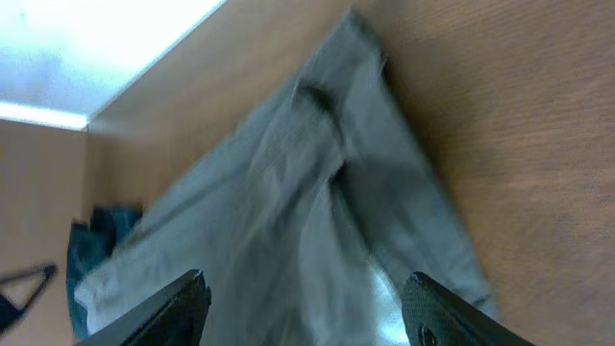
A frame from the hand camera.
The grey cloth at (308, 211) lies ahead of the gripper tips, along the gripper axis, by 0.12m.
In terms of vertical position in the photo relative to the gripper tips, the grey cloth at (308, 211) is further up.
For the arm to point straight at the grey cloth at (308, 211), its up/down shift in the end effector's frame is 0.05m down.
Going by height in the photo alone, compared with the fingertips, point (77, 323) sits lower.
